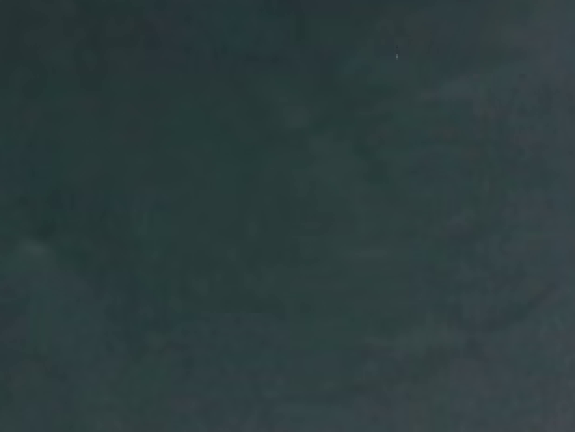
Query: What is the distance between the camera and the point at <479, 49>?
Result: 19.9 in
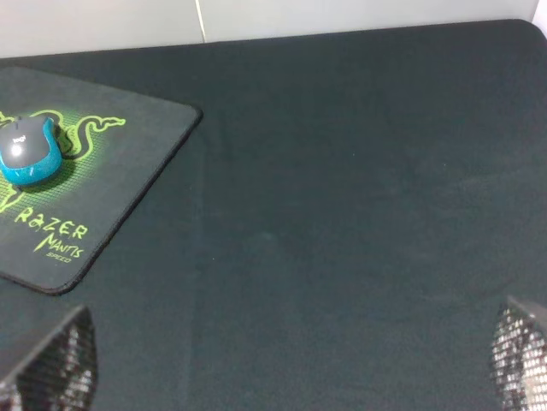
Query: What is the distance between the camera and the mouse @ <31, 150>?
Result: 18.9 in
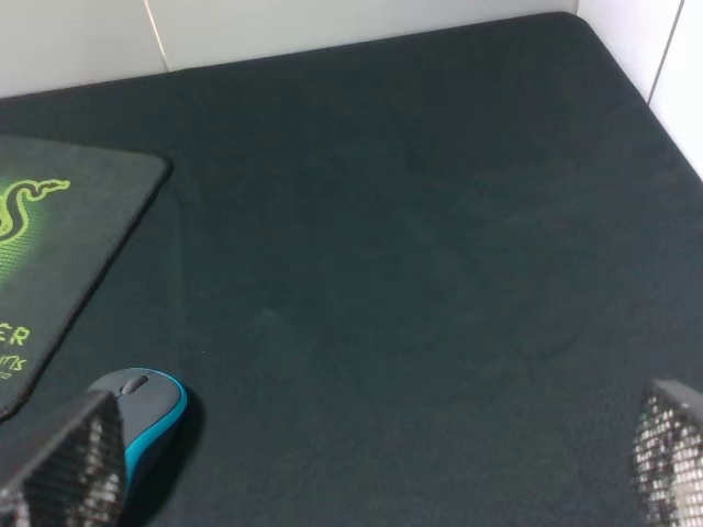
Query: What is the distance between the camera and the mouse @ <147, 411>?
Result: 14.7 in
